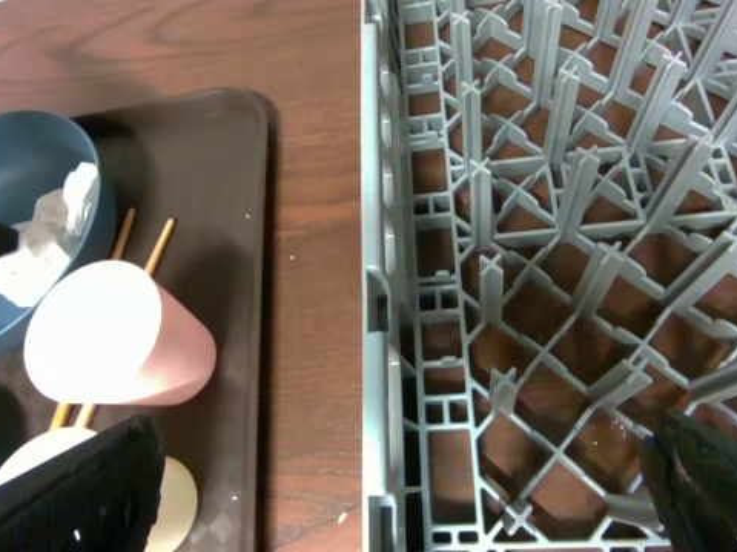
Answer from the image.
How big is the depth gap between point 212,232 and point 470,358?
A. 0.04m
B. 0.08m
C. 0.02m
B
How big is the depth gap between point 40,128 and point 547,302?
A. 0.16m
B. 0.10m
C. 0.24m
B
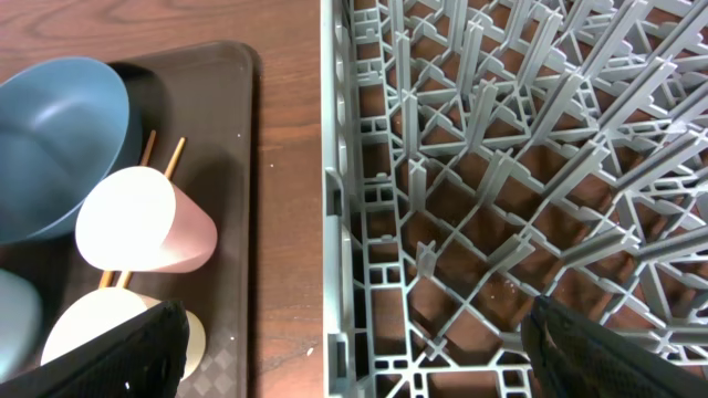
How big is the depth gap between point 285,74 and point 548,184?
A. 0.19m
B. 0.11m
C. 0.31m
B
